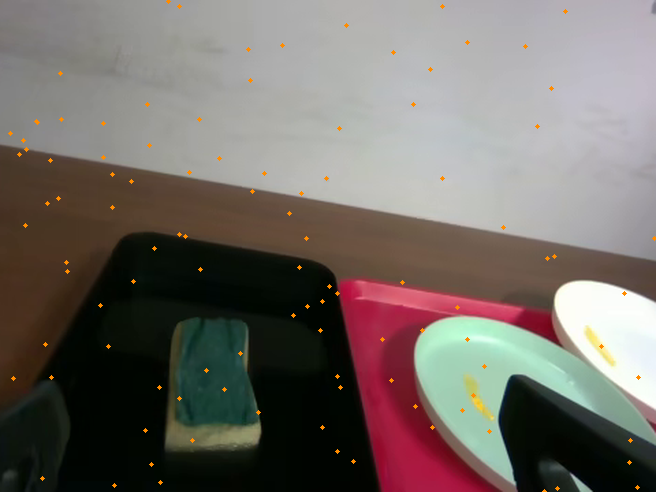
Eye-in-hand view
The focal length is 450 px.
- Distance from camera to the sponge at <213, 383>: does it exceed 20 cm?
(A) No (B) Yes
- (B) Yes
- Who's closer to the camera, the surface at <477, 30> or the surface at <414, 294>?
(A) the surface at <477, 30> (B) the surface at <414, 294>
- (B) the surface at <414, 294>
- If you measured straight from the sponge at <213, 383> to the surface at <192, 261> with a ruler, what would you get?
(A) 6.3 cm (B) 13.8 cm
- (B) 13.8 cm
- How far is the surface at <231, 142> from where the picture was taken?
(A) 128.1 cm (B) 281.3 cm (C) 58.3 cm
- (C) 58.3 cm
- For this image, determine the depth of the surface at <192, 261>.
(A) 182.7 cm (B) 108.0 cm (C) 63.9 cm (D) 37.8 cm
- (D) 37.8 cm
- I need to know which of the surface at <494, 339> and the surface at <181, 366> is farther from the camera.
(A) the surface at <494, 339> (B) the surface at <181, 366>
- (A) the surface at <494, 339>
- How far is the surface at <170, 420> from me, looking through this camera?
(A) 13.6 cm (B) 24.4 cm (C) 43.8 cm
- (B) 24.4 cm
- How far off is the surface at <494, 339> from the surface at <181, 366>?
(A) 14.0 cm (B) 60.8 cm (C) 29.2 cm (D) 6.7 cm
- (C) 29.2 cm
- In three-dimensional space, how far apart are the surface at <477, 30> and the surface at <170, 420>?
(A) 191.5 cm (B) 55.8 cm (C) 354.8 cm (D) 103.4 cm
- (B) 55.8 cm
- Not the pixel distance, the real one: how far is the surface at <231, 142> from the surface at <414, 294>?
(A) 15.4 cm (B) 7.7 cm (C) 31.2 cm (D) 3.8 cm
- (C) 31.2 cm
